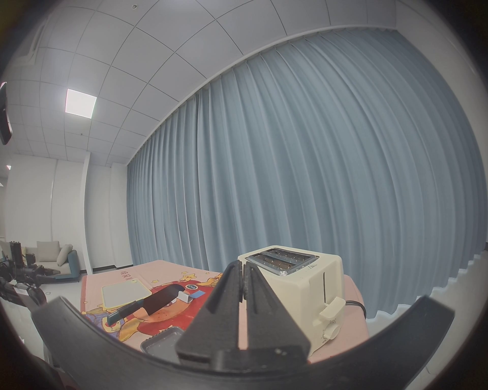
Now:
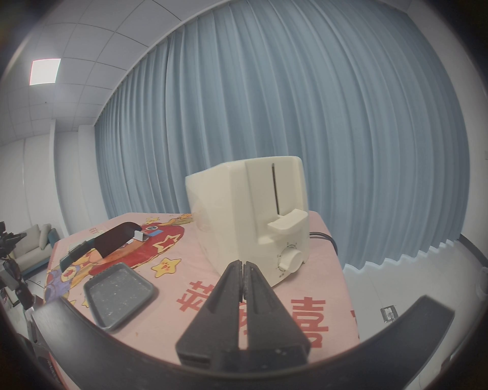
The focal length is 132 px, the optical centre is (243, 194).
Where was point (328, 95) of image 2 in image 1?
[347, 148]
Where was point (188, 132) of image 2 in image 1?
[219, 187]
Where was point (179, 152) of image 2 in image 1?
[210, 205]
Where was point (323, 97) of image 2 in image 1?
[343, 150]
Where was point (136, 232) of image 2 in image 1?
[179, 293]
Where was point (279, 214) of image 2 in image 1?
[325, 302]
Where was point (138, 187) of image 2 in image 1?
[166, 231]
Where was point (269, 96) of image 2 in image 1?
[294, 154]
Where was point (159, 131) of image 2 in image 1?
[191, 183]
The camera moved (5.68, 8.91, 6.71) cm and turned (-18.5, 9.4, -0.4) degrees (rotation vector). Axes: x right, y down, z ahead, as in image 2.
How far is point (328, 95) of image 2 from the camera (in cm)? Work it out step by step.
Same point in image 1: (347, 148)
Lens distortion: too large to triangulate
Depth: about 65.0 cm
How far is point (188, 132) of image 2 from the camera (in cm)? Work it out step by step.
Same point in image 1: (219, 187)
Lens distortion: too large to triangulate
Depth: about 103.7 cm
